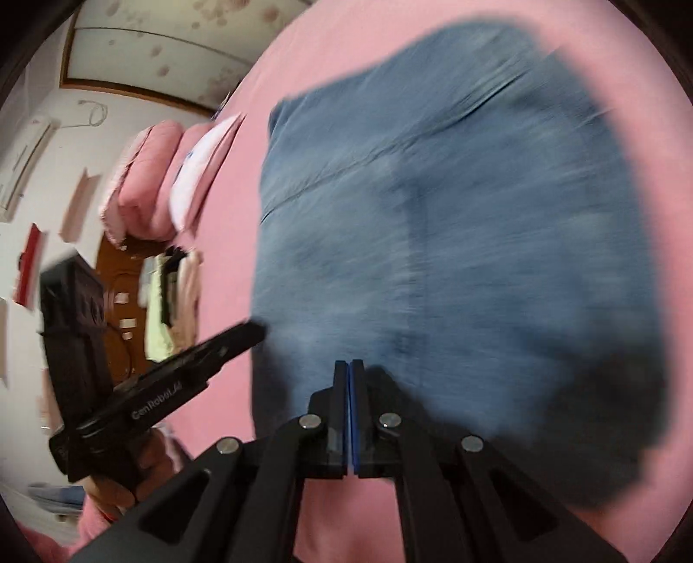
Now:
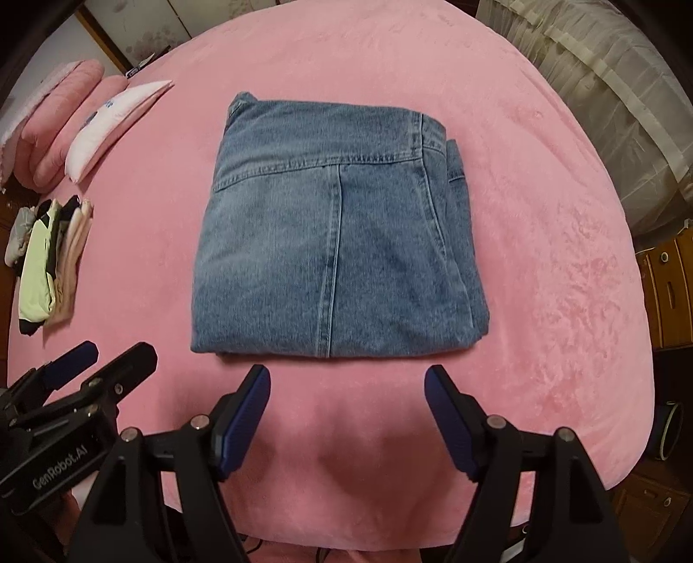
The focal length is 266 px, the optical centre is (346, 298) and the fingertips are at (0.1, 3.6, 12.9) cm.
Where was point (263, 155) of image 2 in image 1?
[295, 167]
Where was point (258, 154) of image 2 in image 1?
[290, 168]
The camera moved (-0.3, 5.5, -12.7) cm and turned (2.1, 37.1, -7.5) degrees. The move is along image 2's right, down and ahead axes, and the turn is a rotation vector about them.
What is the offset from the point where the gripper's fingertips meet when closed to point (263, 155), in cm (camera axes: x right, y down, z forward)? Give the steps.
In image 1: (295, 167)
Lens distortion: too large to triangulate
Estimated depth ≈ 25.4 cm
Right of the camera ≈ -9.2 cm
Down from the camera ≈ -15.8 cm
Offset = (right, down, depth) - fingertips = (-9.2, -15.8, 25.4) - (0.1, 3.6, 12.9) = (-9.3, -19.4, 12.5) cm
Between the fingers? no
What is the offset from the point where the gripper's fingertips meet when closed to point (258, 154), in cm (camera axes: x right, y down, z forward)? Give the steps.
In image 1: (290, 168)
Lens distortion: too large to triangulate
Estimated depth ≈ 25.5 cm
Right of the camera ≈ -9.9 cm
Down from the camera ≈ -16.1 cm
Offset = (right, down, depth) - fingertips = (-9.9, -16.1, 25.5) - (0.1, 3.6, 12.9) = (-10.0, -19.7, 12.6) cm
Between the fingers? no
